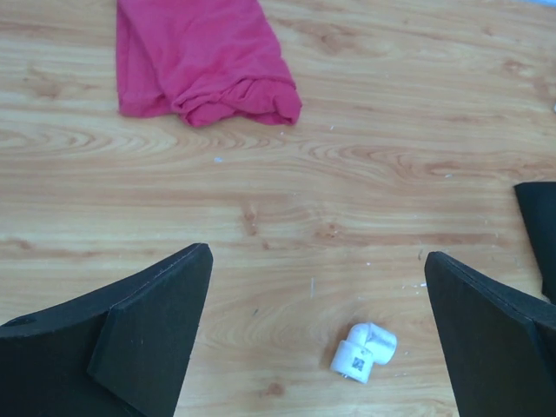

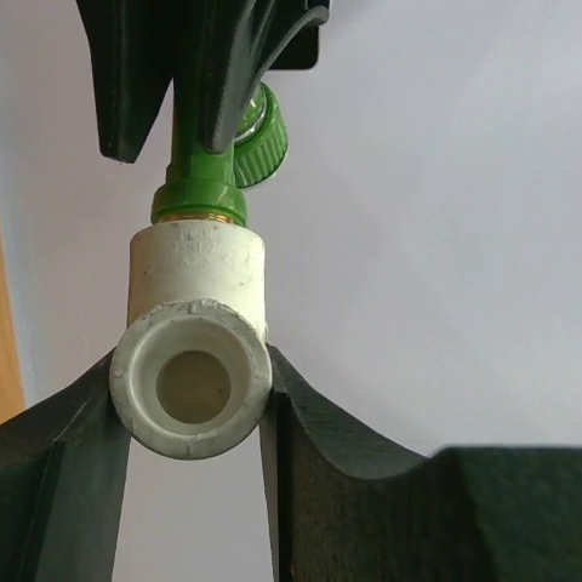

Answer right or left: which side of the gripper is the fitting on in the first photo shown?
right
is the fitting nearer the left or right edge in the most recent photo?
left
